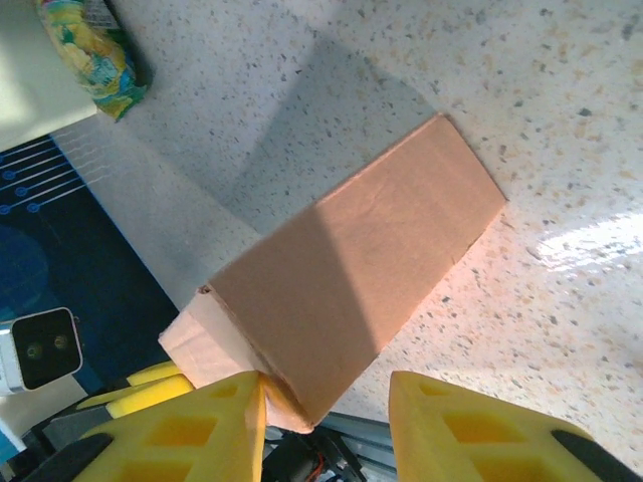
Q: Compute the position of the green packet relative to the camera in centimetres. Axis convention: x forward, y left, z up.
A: (24.9, 15.0, 13.3)
